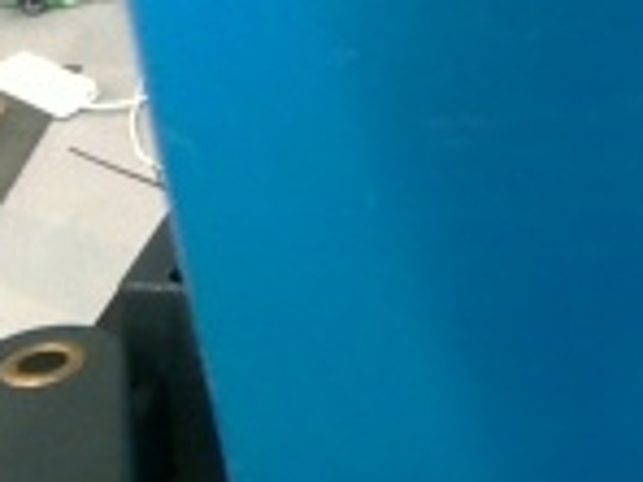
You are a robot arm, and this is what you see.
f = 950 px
### how far away is the spot at x=10, y=254 from the camera in this shot
[feet]
4.9 feet.

### What's the straight distance from the spot at x=10, y=254 over to the spot at x=102, y=2? [feet]
2.8 feet.

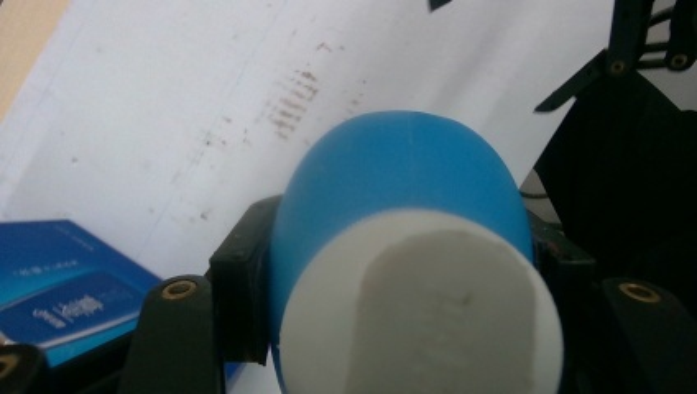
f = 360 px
### how far away is the spot at x=439, y=22 from the camera in this shot
[feet]
1.2 feet.

### What's the straight distance from the spot at x=244, y=173 over to the spot at x=51, y=155? [feet]
0.7 feet.

